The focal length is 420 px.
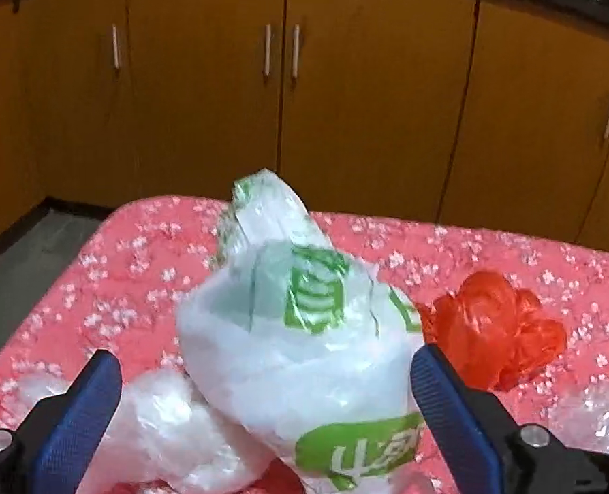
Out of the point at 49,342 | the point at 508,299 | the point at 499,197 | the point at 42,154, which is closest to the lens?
the point at 508,299

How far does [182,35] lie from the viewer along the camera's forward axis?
799 millimetres

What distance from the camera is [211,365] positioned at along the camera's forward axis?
0.404 feet

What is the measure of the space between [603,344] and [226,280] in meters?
0.269

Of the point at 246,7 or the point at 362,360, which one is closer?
the point at 362,360

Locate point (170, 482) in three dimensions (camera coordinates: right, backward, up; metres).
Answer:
(-0.052, -0.143, -0.095)

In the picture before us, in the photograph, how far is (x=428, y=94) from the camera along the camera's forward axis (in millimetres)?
784

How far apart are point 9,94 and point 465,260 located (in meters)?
1.176

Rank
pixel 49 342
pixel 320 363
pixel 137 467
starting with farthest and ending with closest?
pixel 49 342, pixel 137 467, pixel 320 363

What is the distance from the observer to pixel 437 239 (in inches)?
12.67

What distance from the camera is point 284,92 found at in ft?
2.756

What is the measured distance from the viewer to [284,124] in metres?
0.881

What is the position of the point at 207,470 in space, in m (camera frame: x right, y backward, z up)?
(-0.035, -0.139, -0.085)

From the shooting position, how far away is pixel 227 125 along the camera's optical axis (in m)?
0.905

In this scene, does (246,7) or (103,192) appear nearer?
(246,7)

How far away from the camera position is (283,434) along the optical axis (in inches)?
4.25

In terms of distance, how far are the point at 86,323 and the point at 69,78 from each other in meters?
0.958

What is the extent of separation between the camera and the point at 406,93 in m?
0.794

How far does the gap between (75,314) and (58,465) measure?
189 mm

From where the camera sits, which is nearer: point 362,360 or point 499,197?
point 362,360

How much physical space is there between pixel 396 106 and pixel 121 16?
652 mm

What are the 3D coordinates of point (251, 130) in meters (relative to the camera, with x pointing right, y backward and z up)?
(-0.115, -0.901, 0.258)

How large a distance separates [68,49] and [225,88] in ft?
1.474
